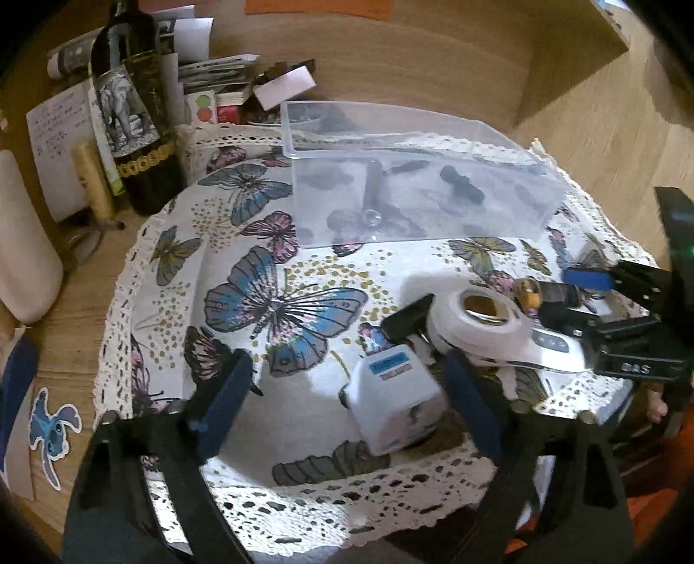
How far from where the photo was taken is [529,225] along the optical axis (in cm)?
22.0

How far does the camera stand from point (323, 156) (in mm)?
133

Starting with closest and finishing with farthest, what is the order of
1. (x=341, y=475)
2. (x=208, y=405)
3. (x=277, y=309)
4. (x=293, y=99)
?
(x=208, y=405)
(x=341, y=475)
(x=277, y=309)
(x=293, y=99)

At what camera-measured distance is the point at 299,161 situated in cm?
13.2

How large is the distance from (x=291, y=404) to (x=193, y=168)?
0.911 feet

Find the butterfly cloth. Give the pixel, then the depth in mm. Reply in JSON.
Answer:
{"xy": [277, 304], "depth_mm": 154}

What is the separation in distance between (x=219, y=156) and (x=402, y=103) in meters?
0.31

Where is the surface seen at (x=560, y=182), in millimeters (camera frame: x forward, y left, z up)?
(178, -199, 92)

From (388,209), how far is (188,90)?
24.6 cm

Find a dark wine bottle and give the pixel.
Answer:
(134,109)

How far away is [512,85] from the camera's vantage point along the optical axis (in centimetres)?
34.4

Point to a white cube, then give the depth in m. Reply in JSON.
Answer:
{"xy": [397, 401], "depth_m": 0.088}

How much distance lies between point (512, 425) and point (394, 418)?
43 mm

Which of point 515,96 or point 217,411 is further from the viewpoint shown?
point 515,96

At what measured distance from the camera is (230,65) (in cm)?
19.0

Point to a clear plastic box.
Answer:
(417,174)

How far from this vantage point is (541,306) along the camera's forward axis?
0.16 m

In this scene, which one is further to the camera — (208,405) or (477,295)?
(477,295)

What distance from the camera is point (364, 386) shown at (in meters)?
0.10

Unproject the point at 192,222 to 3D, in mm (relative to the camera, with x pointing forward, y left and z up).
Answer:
(197, 133, 50)

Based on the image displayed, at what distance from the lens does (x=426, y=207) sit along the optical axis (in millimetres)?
179
